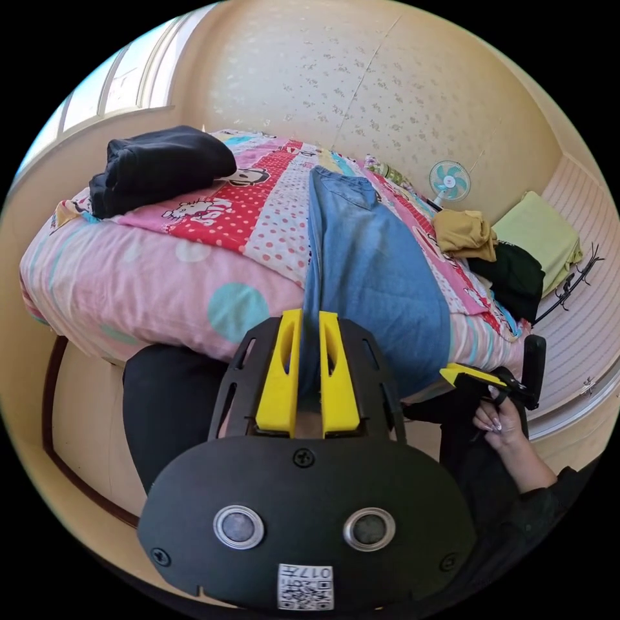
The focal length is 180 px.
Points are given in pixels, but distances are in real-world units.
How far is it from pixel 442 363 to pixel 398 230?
342 millimetres

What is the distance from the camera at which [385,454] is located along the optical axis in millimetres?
45

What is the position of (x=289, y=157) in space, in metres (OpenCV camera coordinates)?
(-0.126, -0.810, 0.714)

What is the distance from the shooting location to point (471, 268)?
24.39 inches

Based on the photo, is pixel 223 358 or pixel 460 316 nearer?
pixel 223 358

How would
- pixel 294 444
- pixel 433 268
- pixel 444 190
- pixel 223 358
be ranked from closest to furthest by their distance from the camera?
pixel 294 444 → pixel 223 358 → pixel 433 268 → pixel 444 190

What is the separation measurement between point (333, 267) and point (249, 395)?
8.94 inches

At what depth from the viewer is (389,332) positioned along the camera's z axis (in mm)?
257

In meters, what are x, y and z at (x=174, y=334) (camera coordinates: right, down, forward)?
(-0.186, 0.025, 0.201)

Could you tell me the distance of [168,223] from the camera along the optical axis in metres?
0.22

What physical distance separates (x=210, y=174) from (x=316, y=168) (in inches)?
15.34

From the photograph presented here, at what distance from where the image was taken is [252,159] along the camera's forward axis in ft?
1.93

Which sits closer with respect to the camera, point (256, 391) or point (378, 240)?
point (256, 391)

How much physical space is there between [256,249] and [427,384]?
14.72 inches

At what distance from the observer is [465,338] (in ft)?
1.09

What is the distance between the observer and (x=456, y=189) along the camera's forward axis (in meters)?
1.12

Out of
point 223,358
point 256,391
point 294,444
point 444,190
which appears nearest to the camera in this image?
point 294,444

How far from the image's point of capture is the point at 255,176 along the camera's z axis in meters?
0.45

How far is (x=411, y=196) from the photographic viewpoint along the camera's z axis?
1207mm

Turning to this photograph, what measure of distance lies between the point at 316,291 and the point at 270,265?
7.3 centimetres

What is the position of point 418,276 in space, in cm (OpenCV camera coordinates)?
(21.2, -8.2, 33.1)

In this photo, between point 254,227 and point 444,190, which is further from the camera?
point 444,190

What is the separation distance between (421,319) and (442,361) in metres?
0.10
